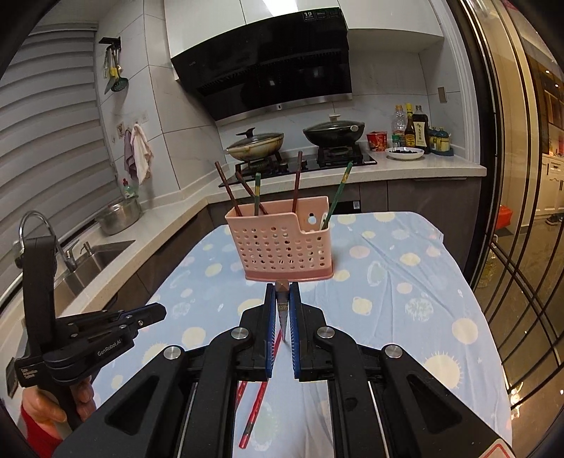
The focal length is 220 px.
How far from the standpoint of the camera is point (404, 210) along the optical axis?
0.83 m

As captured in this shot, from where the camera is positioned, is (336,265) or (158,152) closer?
(336,265)

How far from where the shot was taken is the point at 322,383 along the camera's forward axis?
0.23m

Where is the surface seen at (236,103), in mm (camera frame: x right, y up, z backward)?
(-286, 817, -1138)

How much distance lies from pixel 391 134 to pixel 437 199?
2.022ft

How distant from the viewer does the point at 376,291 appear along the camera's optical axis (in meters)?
0.35

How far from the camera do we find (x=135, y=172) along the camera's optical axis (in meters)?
0.91

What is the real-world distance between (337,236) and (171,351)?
49.8cm

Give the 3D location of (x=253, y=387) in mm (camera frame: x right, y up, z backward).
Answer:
(-40, -202, -241)

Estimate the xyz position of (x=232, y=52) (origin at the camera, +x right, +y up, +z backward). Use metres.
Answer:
(-0.252, 0.904, -0.765)

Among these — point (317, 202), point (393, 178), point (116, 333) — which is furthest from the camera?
point (393, 178)

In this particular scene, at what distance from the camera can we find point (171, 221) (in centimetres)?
73.8

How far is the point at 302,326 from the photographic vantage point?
81 mm

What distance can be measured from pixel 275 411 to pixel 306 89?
4.456 feet

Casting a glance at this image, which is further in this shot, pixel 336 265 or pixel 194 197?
pixel 194 197

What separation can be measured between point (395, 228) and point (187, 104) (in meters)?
1.22

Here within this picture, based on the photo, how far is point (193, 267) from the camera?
0.54 meters

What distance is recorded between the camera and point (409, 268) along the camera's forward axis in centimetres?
37.3

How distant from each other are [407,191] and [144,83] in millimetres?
1314

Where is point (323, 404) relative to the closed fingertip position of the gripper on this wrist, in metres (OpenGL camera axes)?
(0.047, -0.167, -0.075)

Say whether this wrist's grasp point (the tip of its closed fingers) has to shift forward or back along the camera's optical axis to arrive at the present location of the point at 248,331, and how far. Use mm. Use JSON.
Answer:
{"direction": "back", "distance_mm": 53}

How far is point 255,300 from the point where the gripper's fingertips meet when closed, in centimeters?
28.4

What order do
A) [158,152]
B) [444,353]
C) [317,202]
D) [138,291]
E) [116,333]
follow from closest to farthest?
1. [116,333]
2. [444,353]
3. [317,202]
4. [138,291]
5. [158,152]

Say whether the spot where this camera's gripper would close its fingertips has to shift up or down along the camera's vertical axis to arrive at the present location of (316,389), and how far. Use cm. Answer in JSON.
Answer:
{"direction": "down", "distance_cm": 15.6}

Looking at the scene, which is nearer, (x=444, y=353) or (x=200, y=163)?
(x=444, y=353)

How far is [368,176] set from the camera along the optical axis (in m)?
0.78

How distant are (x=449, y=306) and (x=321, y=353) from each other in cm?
33.8
